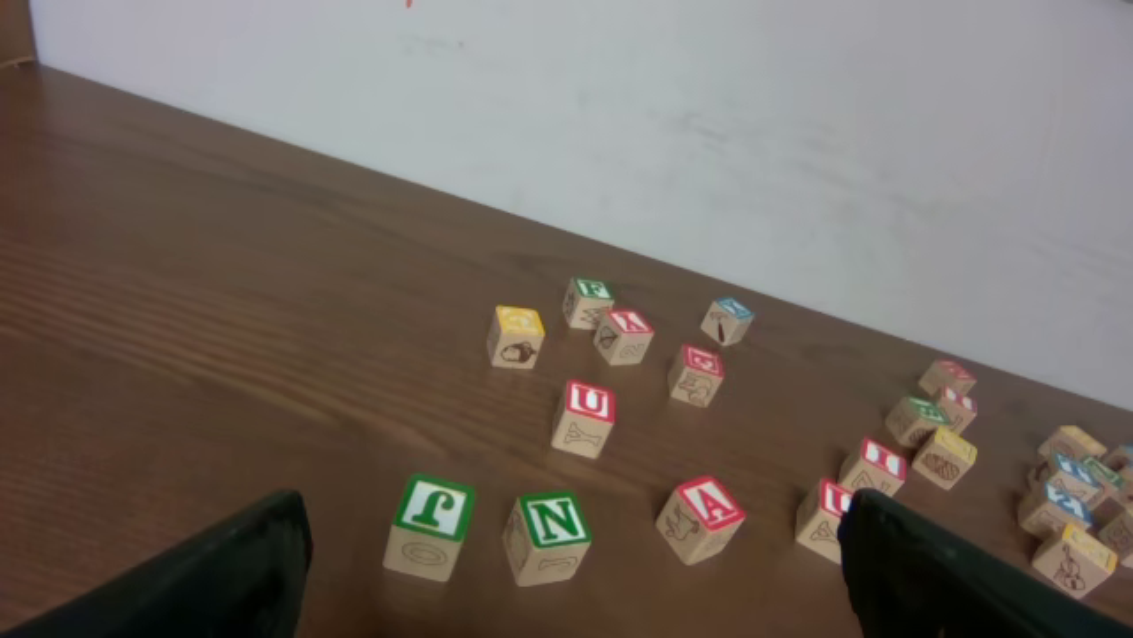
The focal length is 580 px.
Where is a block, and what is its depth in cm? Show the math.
Location: (434, 513)
Opposite edges: (417, 575), (442, 480)
Size in the image = √((442 − 417)² + (575 − 480)²) = 98 px
Actual size ≈ 4.1 cm
Distance from the camera = focal length × actual size / size in the image = 580 × 4.1 / 98 = 24.3 cm
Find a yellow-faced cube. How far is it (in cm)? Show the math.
Location: (517, 334)
Opposite edges: (512, 368), (519, 308)
Size in the image = √((519 − 512)² + (368 − 308)²) = 60 px
Actual size ≈ 4.1 cm
Distance from the camera = focal length × actual size / size in the image = 580 × 4.1 / 60 = 39.6 cm
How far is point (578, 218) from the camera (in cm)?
61.6
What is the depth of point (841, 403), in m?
0.496
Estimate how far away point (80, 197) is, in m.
0.411
